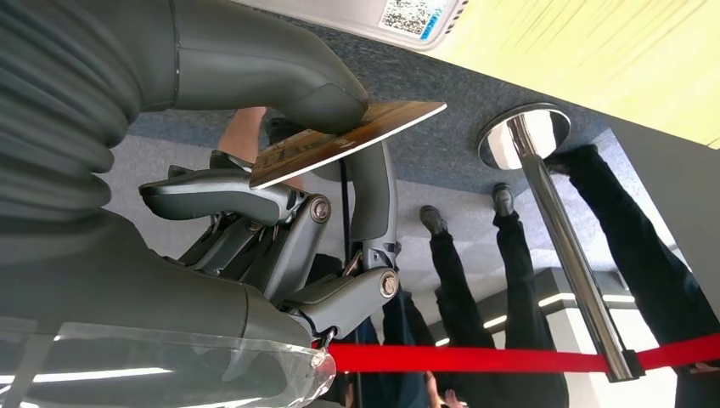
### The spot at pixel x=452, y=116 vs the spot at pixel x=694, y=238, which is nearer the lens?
That's the spot at pixel x=694, y=238.

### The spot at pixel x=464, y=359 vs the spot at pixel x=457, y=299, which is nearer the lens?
That's the spot at pixel x=464, y=359.

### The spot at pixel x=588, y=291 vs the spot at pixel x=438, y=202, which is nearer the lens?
That's the spot at pixel x=588, y=291.

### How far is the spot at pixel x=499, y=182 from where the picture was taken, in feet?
Close to 6.0 ft.

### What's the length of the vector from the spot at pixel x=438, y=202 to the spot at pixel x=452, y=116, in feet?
It's about 2.1 ft.

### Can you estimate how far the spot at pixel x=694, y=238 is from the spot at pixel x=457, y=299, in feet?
Roughly 4.0 ft in a straight line.

